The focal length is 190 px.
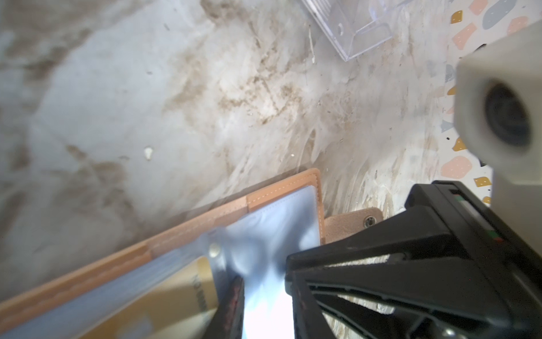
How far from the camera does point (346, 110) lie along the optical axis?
157 mm

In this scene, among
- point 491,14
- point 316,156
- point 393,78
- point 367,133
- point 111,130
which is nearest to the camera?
point 111,130

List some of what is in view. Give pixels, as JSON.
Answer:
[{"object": "clear acrylic stand", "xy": [354, 31]}]

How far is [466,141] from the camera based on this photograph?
0.227ft

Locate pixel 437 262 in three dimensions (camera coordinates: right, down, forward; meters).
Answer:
(0.072, 0.038, 0.084)

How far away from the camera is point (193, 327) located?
0.076 metres

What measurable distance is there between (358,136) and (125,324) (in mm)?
184

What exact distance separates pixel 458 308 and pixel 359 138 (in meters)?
0.128

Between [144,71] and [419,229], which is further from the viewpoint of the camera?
[419,229]

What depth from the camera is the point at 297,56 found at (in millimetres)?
114

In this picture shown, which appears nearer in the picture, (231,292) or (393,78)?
(231,292)

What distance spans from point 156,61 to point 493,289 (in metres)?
0.144

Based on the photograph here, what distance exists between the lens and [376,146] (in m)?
0.205

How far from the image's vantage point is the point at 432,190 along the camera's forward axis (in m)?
0.114

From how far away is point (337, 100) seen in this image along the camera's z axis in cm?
14.6

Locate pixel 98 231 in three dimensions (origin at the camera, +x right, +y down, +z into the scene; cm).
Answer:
(-5.4, 1.8, 6.0)

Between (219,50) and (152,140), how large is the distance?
4.5 centimetres

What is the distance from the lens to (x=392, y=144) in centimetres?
23.7
